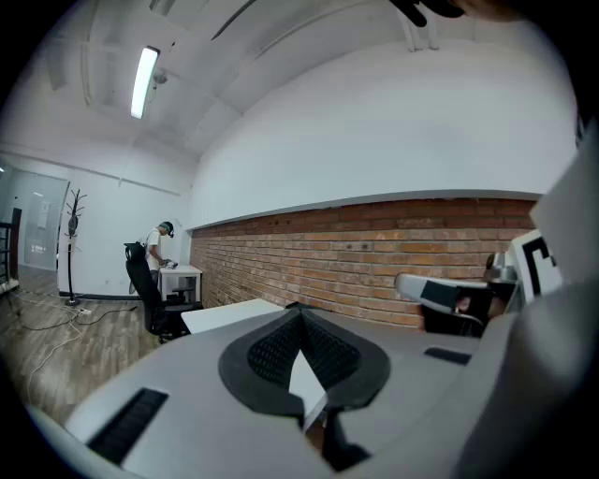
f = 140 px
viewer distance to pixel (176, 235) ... 231.8 cm.
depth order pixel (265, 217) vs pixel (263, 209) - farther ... Pixel (265, 217).
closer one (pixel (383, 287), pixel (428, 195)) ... Pixel (428, 195).
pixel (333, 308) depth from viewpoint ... 76.1 cm.
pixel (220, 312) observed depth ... 75.6 cm.
